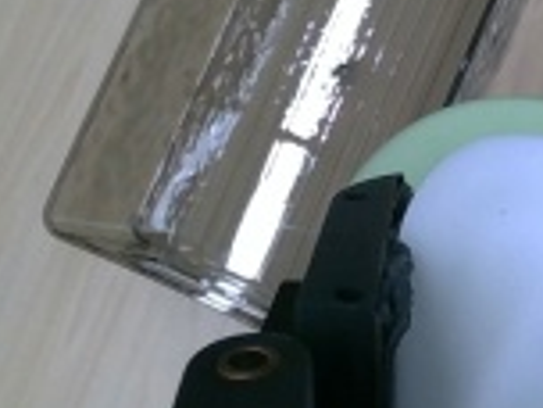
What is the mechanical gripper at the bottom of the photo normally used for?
It is normally used for grasping and holding objects.
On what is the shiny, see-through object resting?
The shiny, see-through object is resting on a pale surface that looks like wood.
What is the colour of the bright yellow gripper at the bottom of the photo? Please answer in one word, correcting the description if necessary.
Black
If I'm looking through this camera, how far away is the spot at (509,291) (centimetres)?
8.9 centimeters
